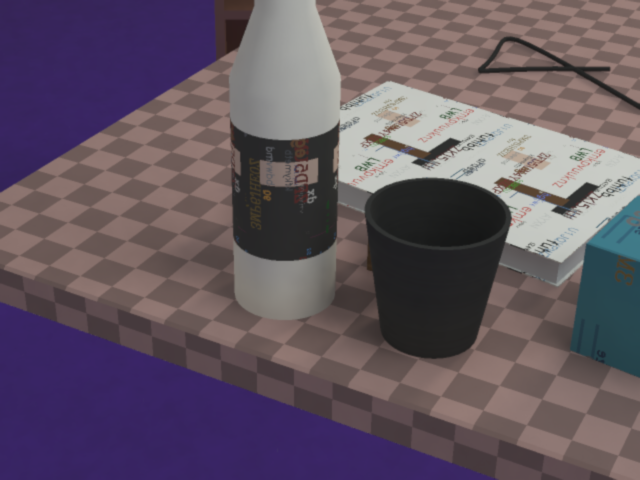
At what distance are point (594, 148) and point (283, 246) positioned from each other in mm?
290

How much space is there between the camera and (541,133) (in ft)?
2.80

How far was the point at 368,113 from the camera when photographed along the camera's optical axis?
0.88m

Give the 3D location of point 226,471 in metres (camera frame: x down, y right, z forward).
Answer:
(0.375, -0.151, 1.900)

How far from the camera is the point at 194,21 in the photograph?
12.003 feet

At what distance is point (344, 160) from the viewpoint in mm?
811

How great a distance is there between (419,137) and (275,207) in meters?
0.23

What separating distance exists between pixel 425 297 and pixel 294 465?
1.34 meters

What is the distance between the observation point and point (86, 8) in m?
3.74

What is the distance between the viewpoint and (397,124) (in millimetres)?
862

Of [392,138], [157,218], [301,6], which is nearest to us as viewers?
[301,6]

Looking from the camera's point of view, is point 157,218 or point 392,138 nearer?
point 157,218

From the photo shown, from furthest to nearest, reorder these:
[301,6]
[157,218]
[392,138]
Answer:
1. [392,138]
2. [157,218]
3. [301,6]

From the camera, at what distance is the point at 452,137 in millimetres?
845

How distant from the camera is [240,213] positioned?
0.65 m

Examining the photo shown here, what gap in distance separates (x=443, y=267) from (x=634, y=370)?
0.12 metres

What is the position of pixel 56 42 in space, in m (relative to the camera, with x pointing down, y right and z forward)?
(-0.587, -0.783, 3.490)

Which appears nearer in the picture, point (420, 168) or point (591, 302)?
point (591, 302)

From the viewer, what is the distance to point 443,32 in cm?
107.5

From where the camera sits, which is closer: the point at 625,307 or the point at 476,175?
the point at 625,307

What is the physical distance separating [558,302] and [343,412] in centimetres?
15.3

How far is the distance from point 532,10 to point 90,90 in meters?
2.23

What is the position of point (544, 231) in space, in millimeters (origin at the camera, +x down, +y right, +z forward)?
(-5, 140, 732)
